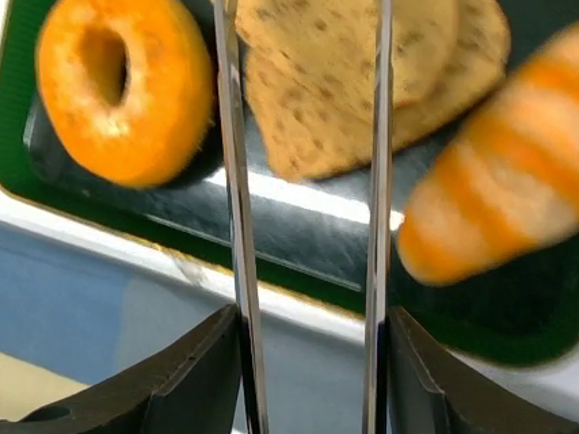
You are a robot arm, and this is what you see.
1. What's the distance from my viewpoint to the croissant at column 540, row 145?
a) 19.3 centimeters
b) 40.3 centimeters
a
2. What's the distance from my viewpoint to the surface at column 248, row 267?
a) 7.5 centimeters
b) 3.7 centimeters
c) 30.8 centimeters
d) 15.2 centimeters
d
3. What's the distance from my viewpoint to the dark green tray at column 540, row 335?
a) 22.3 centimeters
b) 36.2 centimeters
a
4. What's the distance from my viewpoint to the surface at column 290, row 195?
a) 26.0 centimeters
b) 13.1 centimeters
a
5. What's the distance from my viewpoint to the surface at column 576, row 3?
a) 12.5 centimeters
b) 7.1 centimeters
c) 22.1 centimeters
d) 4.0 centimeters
c
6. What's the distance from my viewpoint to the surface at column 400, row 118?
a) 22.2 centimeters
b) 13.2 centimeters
a
